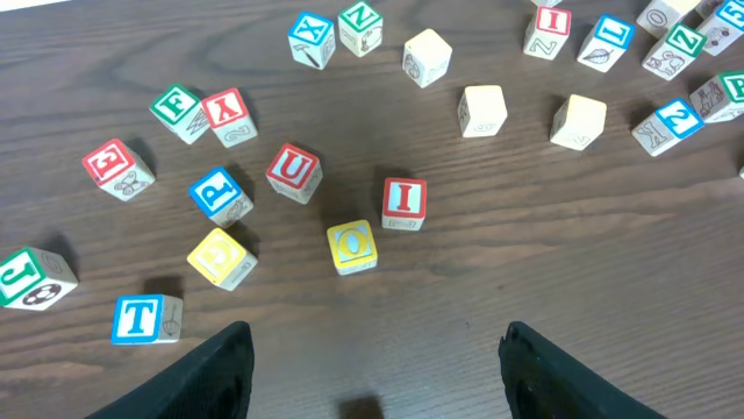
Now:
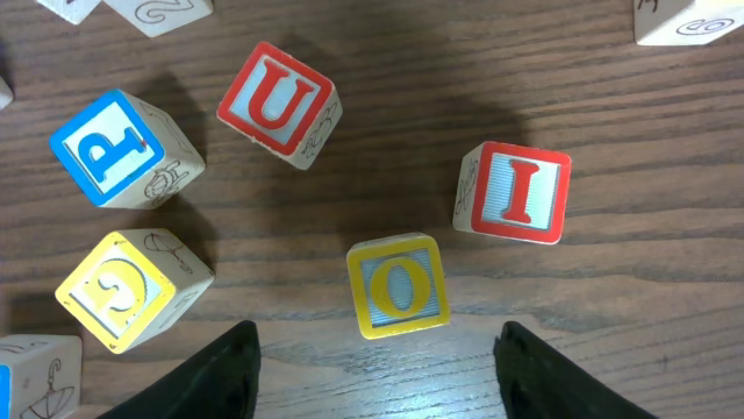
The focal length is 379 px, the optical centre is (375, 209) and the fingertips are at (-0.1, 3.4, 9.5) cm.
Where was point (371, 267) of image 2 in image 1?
[339, 235]
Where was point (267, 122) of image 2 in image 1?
[289, 176]
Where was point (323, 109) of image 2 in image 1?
[314, 170]
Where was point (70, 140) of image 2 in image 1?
[197, 189]
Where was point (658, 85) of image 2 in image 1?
[476, 154]
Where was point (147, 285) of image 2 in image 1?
[232, 252]
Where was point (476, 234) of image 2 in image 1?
[388, 223]
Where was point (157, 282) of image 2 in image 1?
[237, 250]
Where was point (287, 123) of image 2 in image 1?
[298, 176]
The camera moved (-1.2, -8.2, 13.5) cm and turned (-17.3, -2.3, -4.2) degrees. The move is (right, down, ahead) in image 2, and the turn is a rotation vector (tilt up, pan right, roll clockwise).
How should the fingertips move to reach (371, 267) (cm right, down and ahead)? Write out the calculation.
Match in image 1: (339, 235)
Lens distortion: small
Without the rotation = (339, 235) rotated by (17.3, 2.3, 4.2) degrees = (356, 117)
Parallax in y = 117 − 267 = -150 px
Pixels from centre = 117 − 209 = -92 px
Depth = (focal length × move down − pixels from centre × move ahead) ÷ parallax = (379 × (-8.2) − (-92) × 13.5) ÷ (-150) = (-3107.8 − (-1242)) ÷ (-150) = -1865.8 ÷ (-150) = 12.4 cm
Right of the camera = (x − centre x) × depth ÷ focal length = (371 − 375) × 12.4 ÷ 379 = -0.1 cm
Down from the camera = (y − centre y) × depth ÷ focal length = (267 − 209) × 12.4 ÷ 379 = 1.9 cm
From the fingertips = (right, down, depth) − fingertips = (-0.1, 1.9, 12.4) − (-0.1, 3.4, 9.5) = (0.0, -1.5, 2.9) cm
Between the fingers? no
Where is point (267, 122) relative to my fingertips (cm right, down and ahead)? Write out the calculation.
Match in image 1: (289, 176)
Lens distortion: small
Without the rotation = (289, 176) rotated by (17.3, 2.3, 4.2) degrees = (306, 48)
Parallax in y = 48 − 122 = -74 px
Pixels from centre = 48 − 209 = -161 px
Depth = (focal length × move down − pixels from centre × move ahead) ÷ parallax = (379 × (-8.2) − (-161) × 13.5) ÷ (-74) = (-3107.8 − (-2173.5)) ÷ (-74) = -934.3 ÷ (-74) = 12.6 cm
Right of the camera = (x − centre x) × depth ÷ focal length = (267 − 375) × 12.6 ÷ 379 = -3.6 cm
Down from the camera = (y − centre y) × depth ÷ focal length = (122 − 209) × 12.6 ÷ 379 = -2.9 cm
From the fingertips = (right, down, depth) − fingertips = (-3.6, -2.9, 12.6) − (-0.1, 3.4, 9.5) = (-3.5, -6.3, 3.1) cm
Between the fingers? no
